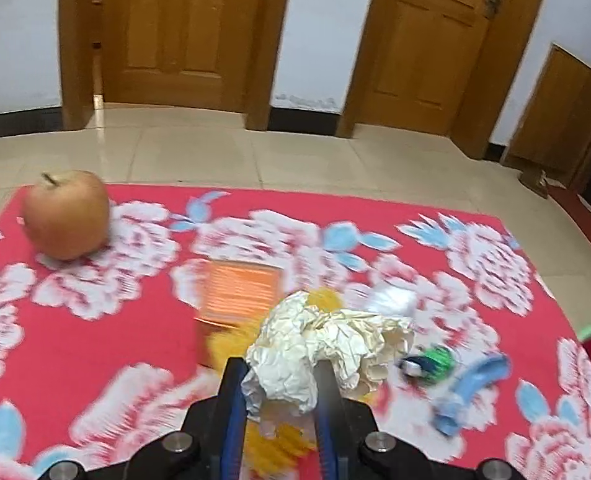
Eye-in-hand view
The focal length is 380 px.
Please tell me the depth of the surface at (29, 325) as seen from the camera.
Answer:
roughly 204 mm
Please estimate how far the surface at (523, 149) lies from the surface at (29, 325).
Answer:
roughly 2641 mm
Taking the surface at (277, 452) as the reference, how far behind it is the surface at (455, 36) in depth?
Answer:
roughly 1683 mm
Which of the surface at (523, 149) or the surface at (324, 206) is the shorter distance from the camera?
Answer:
the surface at (324, 206)
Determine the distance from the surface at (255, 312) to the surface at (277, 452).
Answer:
roughly 74 mm
